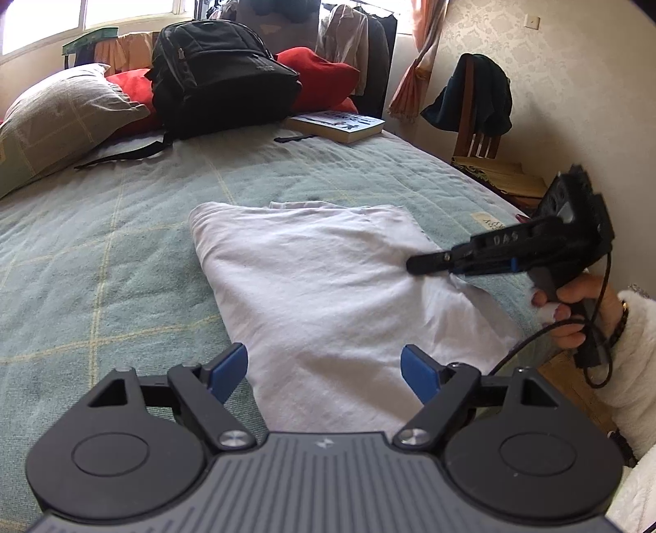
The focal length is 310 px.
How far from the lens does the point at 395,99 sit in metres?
1.895

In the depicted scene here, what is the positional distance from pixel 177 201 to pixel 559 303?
0.447 metres

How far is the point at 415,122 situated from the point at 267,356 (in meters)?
2.093

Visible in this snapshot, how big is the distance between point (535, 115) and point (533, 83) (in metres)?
0.183

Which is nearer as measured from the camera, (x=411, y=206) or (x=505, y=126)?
(x=411, y=206)

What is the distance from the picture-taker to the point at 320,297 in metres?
0.238

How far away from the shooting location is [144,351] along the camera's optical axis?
0.640 ft

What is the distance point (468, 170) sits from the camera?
42.47 inches

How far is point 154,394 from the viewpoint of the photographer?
0.081 m

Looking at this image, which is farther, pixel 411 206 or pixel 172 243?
pixel 411 206

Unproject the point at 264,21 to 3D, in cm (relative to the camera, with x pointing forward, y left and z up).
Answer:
(131.9, 35.7, 151.4)

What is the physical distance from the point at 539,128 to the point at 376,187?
133.2cm

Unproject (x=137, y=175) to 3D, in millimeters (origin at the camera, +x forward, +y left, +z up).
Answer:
(426, 317, 172)

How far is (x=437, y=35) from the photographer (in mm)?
1396

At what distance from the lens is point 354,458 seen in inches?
2.09

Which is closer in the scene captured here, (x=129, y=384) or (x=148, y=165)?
(x=129, y=384)

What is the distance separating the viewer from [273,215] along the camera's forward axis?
0.320m

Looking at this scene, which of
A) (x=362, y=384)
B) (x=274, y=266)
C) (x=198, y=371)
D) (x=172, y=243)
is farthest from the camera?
(x=172, y=243)

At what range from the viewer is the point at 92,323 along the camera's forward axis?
0.200 meters

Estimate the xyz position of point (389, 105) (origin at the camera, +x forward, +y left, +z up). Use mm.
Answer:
(1936, -470, 1237)

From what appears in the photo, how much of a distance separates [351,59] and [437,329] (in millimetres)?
1972

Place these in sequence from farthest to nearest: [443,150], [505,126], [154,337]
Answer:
1. [443,150]
2. [505,126]
3. [154,337]

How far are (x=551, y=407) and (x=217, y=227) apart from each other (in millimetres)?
290
